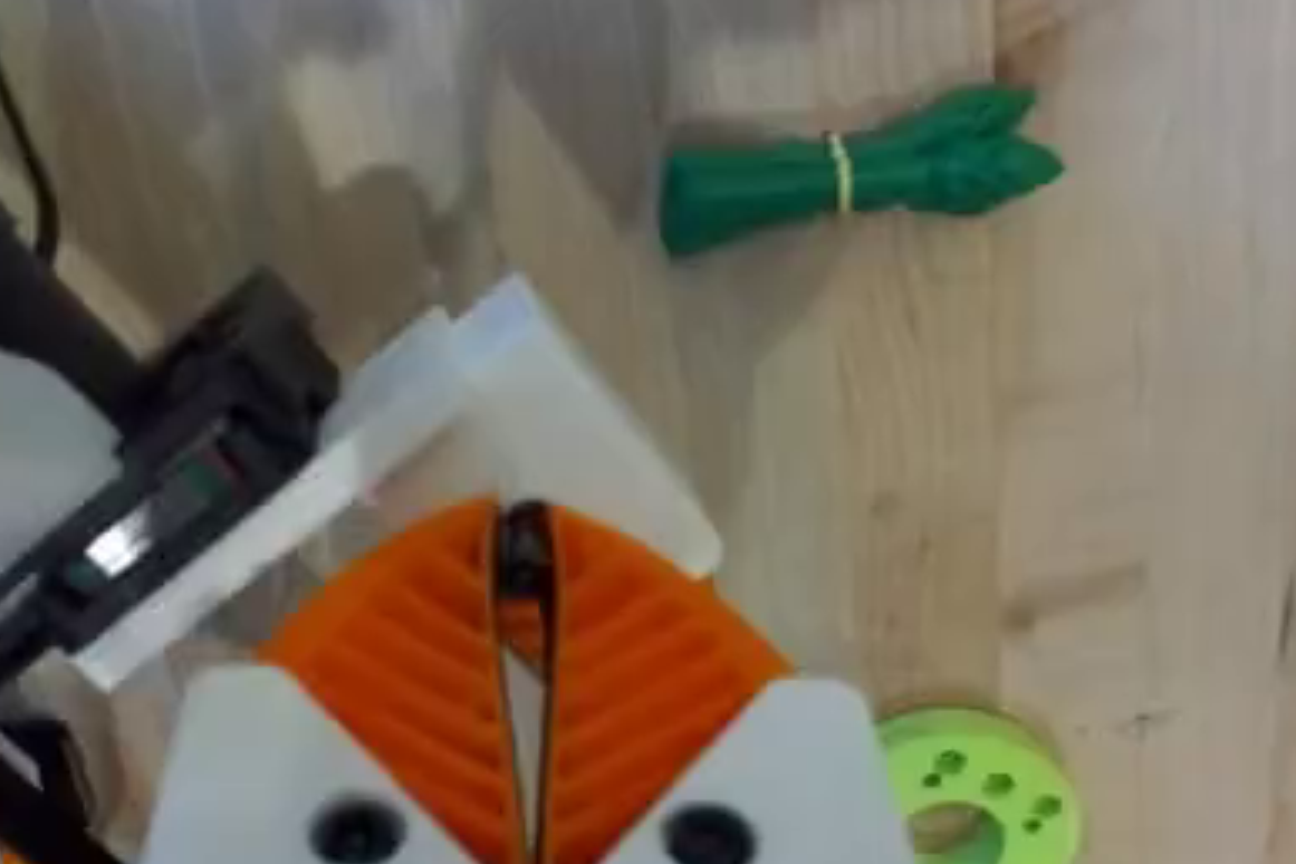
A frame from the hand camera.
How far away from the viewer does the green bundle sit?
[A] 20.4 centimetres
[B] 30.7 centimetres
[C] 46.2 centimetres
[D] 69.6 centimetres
B
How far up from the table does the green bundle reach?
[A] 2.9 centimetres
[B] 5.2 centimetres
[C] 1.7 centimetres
A
